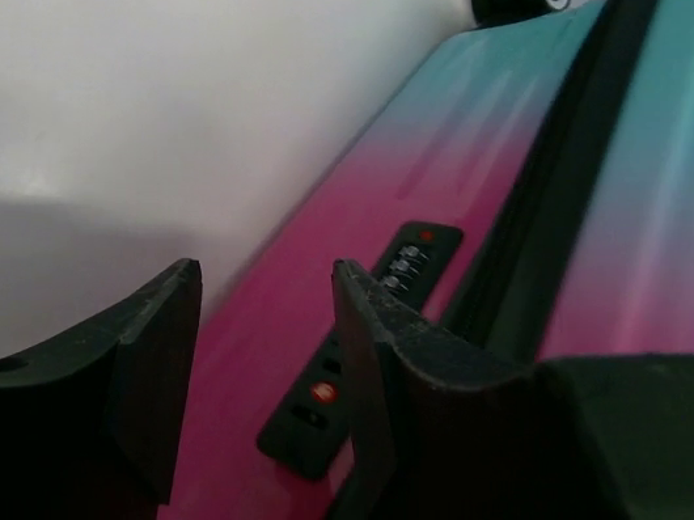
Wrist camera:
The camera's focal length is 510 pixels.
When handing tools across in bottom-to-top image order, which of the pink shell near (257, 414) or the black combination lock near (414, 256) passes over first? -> the pink shell
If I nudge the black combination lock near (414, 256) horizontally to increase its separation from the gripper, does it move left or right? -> right
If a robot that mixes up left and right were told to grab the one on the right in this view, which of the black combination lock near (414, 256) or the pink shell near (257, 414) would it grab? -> the pink shell
